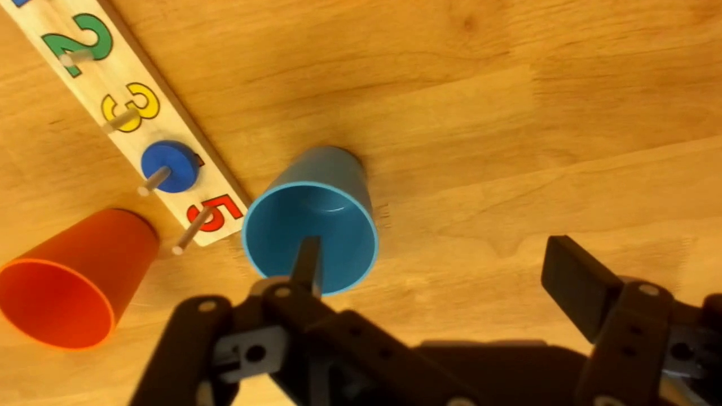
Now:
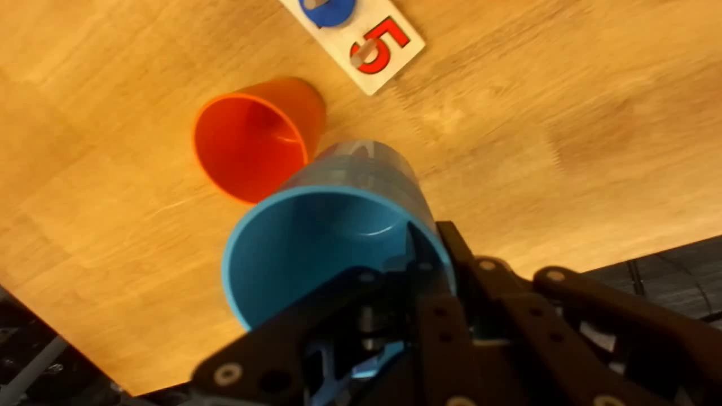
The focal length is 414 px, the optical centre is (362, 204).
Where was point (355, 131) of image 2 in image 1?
[187, 265]
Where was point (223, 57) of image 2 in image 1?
[57, 176]
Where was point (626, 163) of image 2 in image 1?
[406, 331]
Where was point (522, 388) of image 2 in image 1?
on the gripper
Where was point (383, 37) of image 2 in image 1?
[220, 207]
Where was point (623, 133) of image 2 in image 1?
[406, 311]
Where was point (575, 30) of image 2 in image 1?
hidden
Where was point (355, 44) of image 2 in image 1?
[193, 206]
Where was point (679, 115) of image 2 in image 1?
[444, 308]
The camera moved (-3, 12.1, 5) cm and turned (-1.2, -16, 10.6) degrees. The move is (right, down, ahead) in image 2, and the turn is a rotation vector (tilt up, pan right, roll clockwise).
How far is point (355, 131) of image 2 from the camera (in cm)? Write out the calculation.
In image 1: (187, 265)
Lens distortion: small
Corrected for the turn = (187, 265) rotated by (1.2, 16, -10.6) degrees = (324, 271)
Parallax in y = 271 - 131 = 140 px
Pixels from centre = 271 - 204 = 67 px
Depth = (focal length * move down - pixels from centre * move ahead) / parallax = (414 * 12.1 - 67 * 5) / 140 = (5009.4 - 335) / 140 = 4674.4 / 140 = 33.4 cm
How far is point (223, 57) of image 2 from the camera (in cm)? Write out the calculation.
In image 1: (57, 176)
Lens distortion: small
Corrected for the turn = (57, 176) rotated by (1.2, 16, -10.6) degrees = (207, 211)
Parallax in y = 211 - 57 = 154 px
Pixels from centre = 211 - 204 = 7 px
Depth = (focal length * move down - pixels from centre * move ahead) / parallax = (414 * 12.1 - 7 * 5) / 154 = (5009.4 - 35) / 154 = 4974.4 / 154 = 32.3 cm
